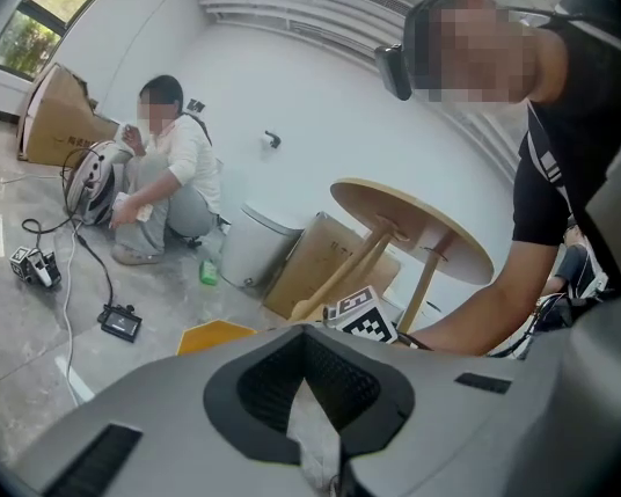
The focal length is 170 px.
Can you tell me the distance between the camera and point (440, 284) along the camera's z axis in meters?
1.80

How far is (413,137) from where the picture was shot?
153.0 cm

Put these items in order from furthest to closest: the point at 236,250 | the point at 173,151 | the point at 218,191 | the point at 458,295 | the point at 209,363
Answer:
the point at 458,295 > the point at 236,250 > the point at 218,191 > the point at 173,151 > the point at 209,363

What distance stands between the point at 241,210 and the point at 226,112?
4.882ft

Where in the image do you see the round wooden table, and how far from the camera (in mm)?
[421,219], 324 mm

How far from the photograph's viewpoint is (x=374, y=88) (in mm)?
1431

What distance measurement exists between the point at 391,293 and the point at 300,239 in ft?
2.69

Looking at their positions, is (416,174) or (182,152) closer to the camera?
(182,152)

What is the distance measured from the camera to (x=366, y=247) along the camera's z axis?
1.649 ft

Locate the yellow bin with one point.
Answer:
(213, 335)

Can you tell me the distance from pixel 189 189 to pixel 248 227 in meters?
0.34

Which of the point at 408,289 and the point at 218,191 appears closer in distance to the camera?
the point at 218,191

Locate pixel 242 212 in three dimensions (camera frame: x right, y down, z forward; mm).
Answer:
(-359, -189, 876)

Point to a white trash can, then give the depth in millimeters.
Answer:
[246,247], 902 millimeters

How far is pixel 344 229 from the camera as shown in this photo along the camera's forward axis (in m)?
0.95

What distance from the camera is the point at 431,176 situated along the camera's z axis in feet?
5.26

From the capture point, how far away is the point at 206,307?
2.299ft

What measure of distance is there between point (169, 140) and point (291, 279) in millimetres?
898

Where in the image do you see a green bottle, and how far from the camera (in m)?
(209, 271), 0.873 m

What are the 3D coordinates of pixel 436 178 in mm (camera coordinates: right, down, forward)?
(1386, -746, 1609)

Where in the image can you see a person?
(161, 172)

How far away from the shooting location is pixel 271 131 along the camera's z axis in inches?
59.97
